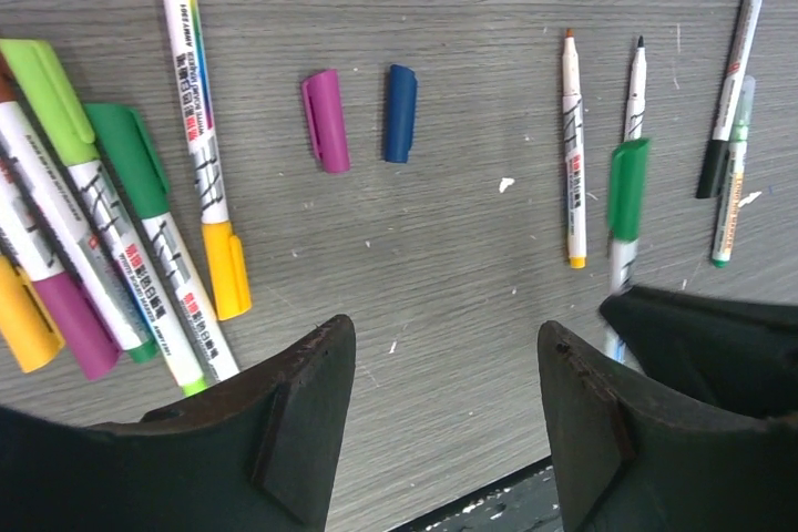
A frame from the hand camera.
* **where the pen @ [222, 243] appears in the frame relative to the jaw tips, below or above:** above
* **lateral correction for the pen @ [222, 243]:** left
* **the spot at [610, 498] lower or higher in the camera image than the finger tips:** lower
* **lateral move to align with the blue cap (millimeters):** 19 to the left
